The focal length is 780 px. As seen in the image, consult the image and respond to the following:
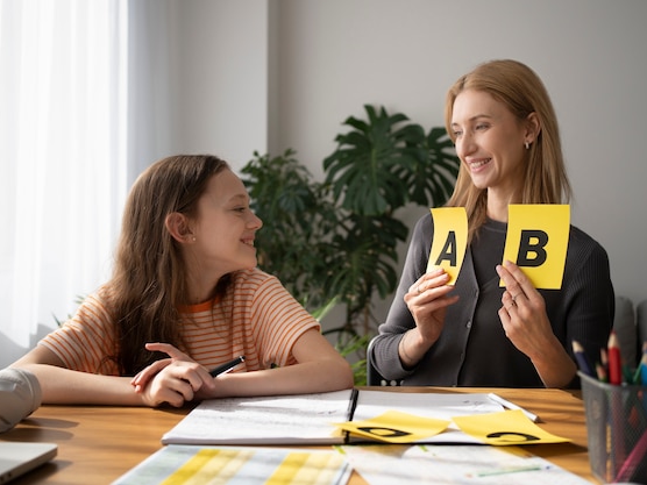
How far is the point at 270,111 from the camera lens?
4.30 metres

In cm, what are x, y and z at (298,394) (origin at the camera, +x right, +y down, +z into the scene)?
(-5, 28, 141)

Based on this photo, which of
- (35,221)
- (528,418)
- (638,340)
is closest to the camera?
(528,418)

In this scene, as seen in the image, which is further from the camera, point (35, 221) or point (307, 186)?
point (307, 186)

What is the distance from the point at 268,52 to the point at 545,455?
3492mm

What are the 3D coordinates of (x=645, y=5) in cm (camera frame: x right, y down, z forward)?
(169, -125, 408)

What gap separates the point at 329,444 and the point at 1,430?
50cm

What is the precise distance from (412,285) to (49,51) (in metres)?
1.80

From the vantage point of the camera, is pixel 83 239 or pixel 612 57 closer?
pixel 83 239

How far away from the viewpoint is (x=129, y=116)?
358cm

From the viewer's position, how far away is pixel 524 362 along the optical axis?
1861 millimetres

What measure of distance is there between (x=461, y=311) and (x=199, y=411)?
864mm

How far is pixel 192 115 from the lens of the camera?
423 cm

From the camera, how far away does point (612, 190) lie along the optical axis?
4.15 meters

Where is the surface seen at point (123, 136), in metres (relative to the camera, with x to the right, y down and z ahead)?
(-0.92, -0.49, 3.55)

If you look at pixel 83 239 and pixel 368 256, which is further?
pixel 368 256

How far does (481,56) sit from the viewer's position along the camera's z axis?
424cm

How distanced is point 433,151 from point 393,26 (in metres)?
0.78

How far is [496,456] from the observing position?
1.03 m

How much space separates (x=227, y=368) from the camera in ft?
4.57

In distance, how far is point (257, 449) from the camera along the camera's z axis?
106 centimetres

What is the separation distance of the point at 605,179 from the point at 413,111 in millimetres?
1092

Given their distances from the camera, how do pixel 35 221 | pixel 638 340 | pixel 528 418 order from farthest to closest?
pixel 638 340
pixel 35 221
pixel 528 418
